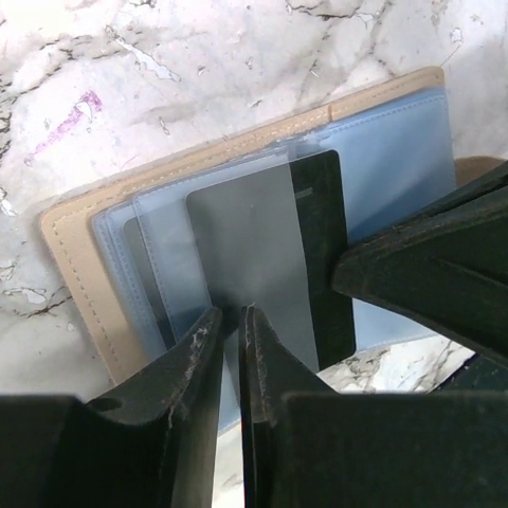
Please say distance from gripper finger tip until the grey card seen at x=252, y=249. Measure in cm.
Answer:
2.3
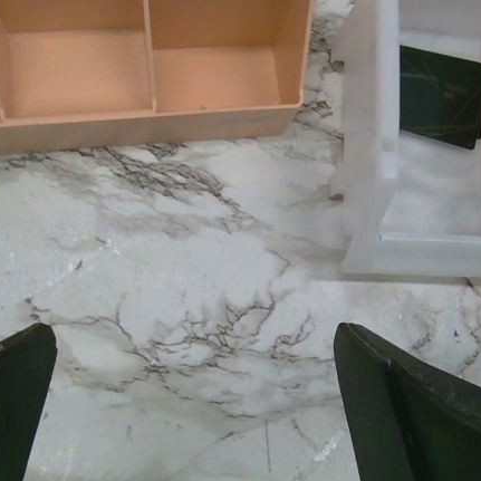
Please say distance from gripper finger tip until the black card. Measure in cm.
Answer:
26.6
